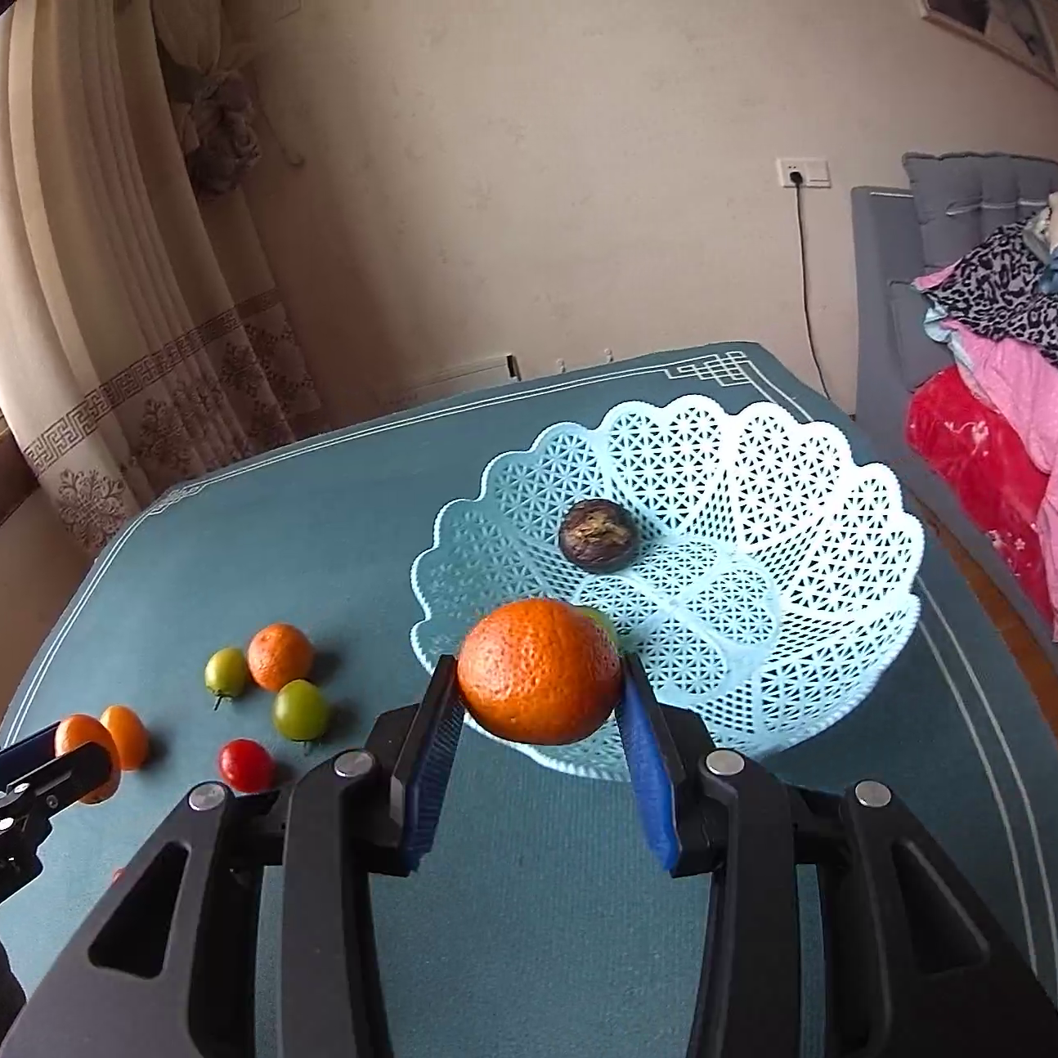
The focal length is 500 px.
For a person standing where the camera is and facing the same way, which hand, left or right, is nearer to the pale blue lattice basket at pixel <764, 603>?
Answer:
right
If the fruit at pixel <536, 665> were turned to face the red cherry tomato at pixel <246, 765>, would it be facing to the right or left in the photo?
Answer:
left
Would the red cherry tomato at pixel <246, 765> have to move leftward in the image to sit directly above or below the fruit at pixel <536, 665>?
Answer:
no
